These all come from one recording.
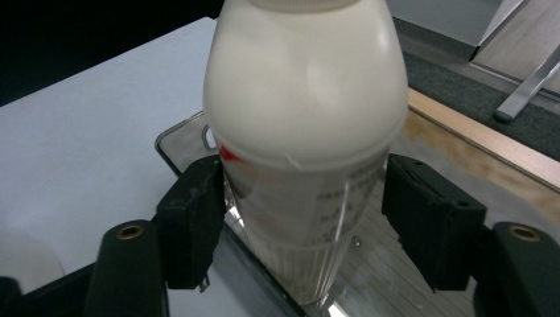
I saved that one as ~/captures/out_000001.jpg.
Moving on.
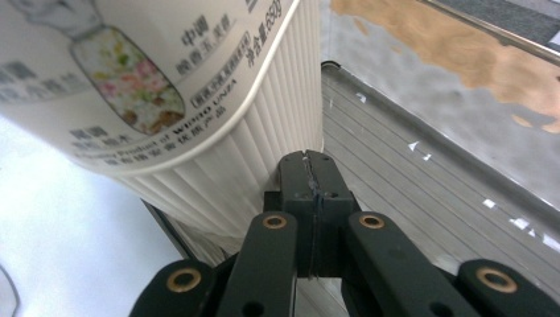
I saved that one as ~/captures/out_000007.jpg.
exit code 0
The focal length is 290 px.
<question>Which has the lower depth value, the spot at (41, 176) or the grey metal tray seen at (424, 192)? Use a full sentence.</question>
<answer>Of the spot at (41, 176) and the grey metal tray seen at (424, 192), the camera is closer to the grey metal tray seen at (424, 192).</answer>
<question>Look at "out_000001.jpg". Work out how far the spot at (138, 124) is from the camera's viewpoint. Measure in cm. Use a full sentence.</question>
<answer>Seen from the camera, the spot at (138, 124) lies at a depth of 31.3 cm.</answer>
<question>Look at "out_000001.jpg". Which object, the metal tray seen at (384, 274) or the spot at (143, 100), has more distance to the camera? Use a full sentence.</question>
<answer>Measured from the camera, the farther of the metal tray seen at (384, 274) and the spot at (143, 100) is the spot at (143, 100).</answer>
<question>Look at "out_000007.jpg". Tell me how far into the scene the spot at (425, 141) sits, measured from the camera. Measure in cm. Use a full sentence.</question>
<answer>The spot at (425, 141) has a depth from the camera of 18.3 cm.</answer>
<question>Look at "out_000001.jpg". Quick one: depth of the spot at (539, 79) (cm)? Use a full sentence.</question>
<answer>The distance from the camera to the spot at (539, 79) is 121.7 cm.</answer>
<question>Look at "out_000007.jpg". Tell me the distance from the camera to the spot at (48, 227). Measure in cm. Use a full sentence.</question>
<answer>By my estimate, the spot at (48, 227) is 18.6 cm from the camera.</answer>
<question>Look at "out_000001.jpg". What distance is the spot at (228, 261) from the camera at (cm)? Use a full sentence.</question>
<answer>The distance from the camera to the spot at (228, 261) is 21.9 cm.</answer>
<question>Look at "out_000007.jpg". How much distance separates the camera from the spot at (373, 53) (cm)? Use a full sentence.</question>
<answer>From the lens, the spot at (373, 53) is about 18.7 cm away.</answer>
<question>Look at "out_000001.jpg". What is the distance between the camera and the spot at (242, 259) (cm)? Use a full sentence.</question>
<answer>The spot at (242, 259) appears at a camera distance of 21.9 cm.</answer>
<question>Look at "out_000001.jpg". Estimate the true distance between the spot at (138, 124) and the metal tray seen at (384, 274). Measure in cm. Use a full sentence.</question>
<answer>As the crow flies, the spot at (138, 124) to the metal tray seen at (384, 274) is 28.1 cm.</answer>
